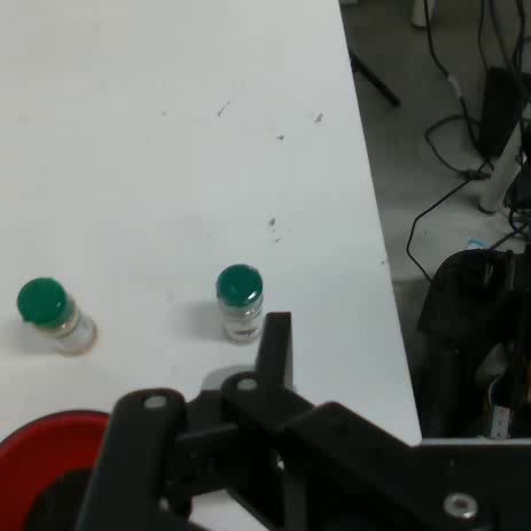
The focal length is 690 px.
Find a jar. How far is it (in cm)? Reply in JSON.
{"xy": [46, 306], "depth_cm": 53.5}
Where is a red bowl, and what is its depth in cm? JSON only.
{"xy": [59, 444], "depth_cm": 55.9}
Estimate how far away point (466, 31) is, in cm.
151.5
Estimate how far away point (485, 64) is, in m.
1.484
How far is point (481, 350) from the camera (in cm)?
107.1
